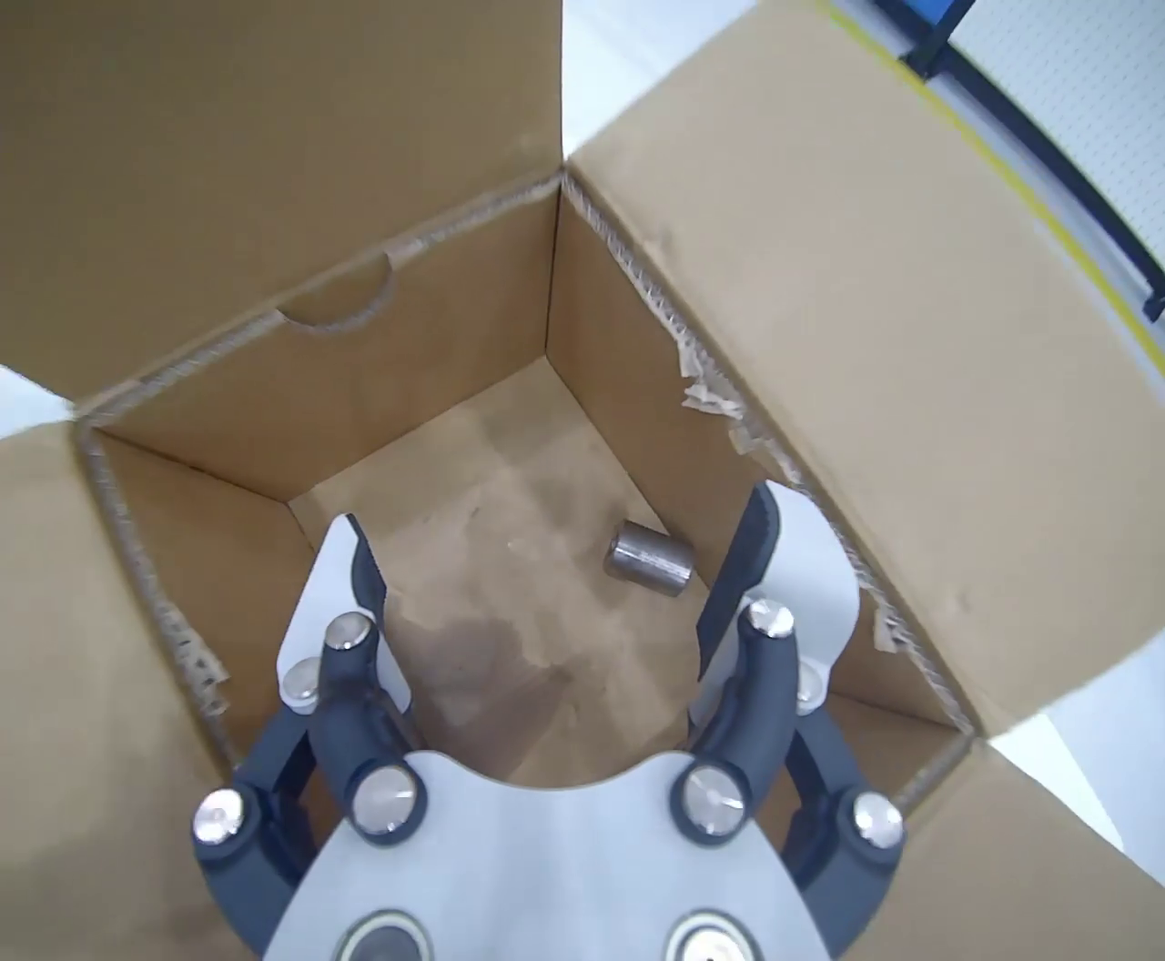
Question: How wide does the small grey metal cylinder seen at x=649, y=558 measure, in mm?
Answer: Something like 37 mm.

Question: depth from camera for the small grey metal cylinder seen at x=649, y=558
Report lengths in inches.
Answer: I'd say 11.2 in.

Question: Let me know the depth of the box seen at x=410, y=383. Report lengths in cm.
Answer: Looks like 27.5 cm.

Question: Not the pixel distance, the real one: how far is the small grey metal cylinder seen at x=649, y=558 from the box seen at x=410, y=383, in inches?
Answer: My estimate is 7.4 in.

